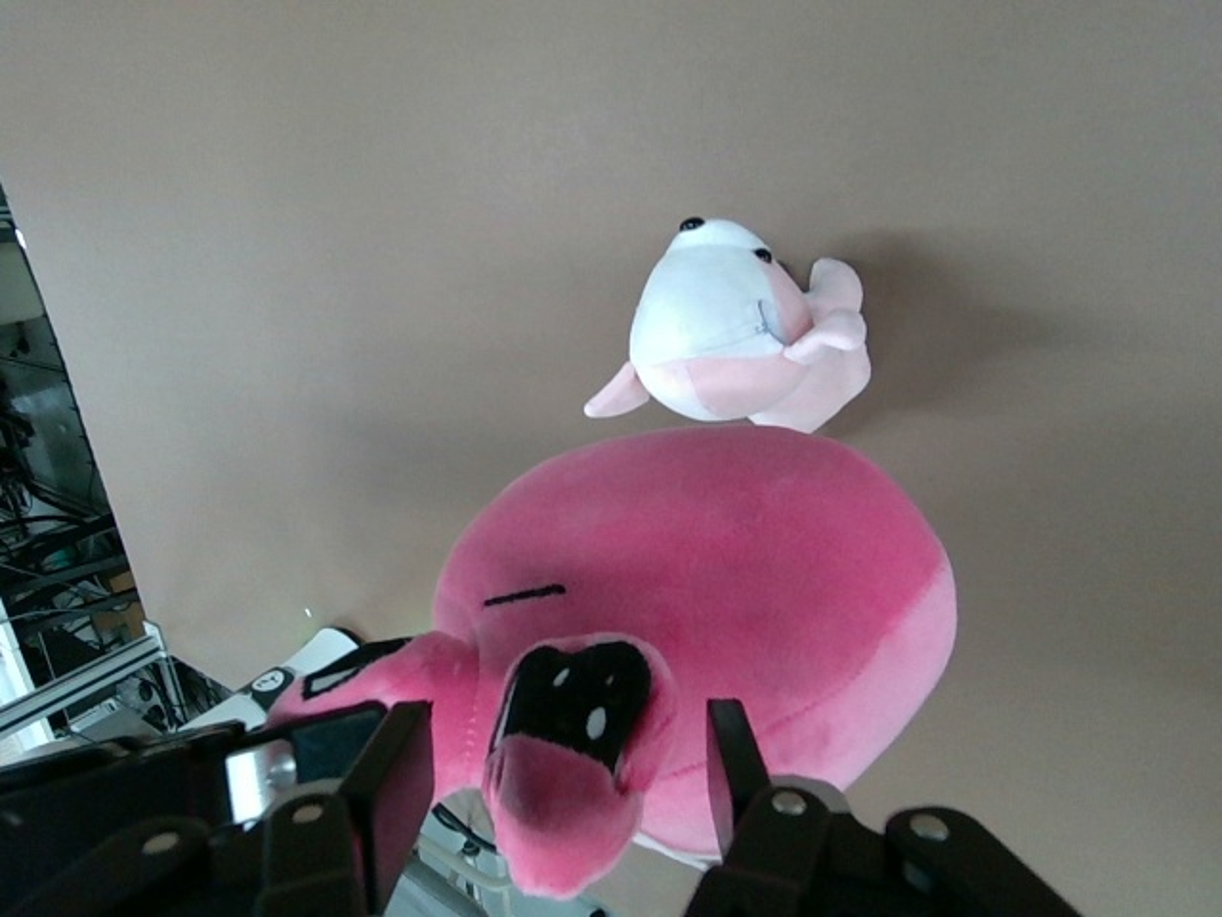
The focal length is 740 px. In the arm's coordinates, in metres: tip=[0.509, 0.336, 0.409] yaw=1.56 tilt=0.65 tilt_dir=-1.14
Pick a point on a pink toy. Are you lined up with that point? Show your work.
Pink toy: at (655, 574)
Going straight down, the gripper lands at: (566, 730)
Gap right in the image ≈ -0.004 m
Gap up in the image ≈ 0.017 m
Image right, in the arm's axes = (cos(yaw), sin(yaw)) = (cos(1.56), sin(1.56)) = (0.011, 1.000)
Image up, in the arm's axes = (-sin(yaw), cos(yaw)) = (-1.000, 0.011)
Move = gap right × image right + gap up × image up = -0.004 × (0.011, 1.000) + 0.017 × (-1.000, 0.011) = (-0.017, -0.004) m
New position = tip + move = (0.509, 0.336) + (-0.017, -0.004) = (0.492, 0.332) m
Length of the move = √((-0.017)² + (-0.004)²) = 0.017 m
Lined up (within 0.02 m)? 0.017 < 0.02, so yes
